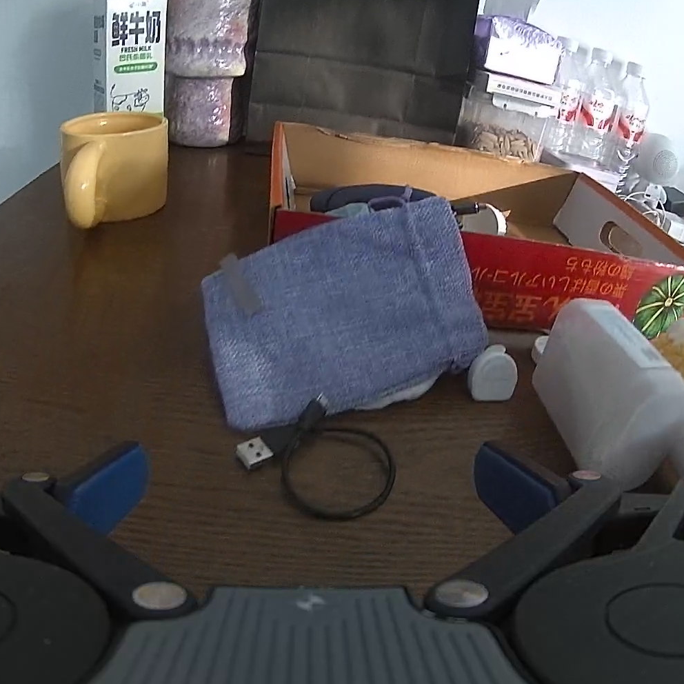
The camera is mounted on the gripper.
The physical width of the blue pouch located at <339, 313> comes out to 0.098 metres.
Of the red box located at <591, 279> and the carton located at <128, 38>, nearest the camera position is the red box.
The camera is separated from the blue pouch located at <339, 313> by 0.259 metres.
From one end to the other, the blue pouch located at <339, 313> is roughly 0.142 metres.
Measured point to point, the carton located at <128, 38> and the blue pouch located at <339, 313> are 0.436 metres apart.
